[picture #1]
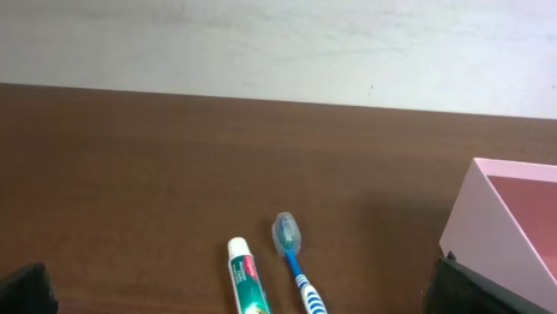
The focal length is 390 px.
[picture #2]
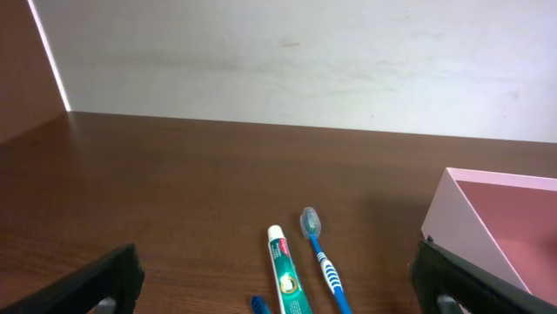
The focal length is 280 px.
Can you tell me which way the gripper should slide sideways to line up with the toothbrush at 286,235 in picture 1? right
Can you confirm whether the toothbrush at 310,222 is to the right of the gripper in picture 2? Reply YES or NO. YES
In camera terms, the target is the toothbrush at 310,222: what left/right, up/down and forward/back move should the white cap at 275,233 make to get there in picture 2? 1.6 inches right; 0.3 inches up; 0.8 inches forward
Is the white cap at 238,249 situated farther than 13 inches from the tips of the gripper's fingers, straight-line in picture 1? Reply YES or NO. NO
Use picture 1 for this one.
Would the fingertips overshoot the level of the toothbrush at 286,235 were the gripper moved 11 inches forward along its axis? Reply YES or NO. YES
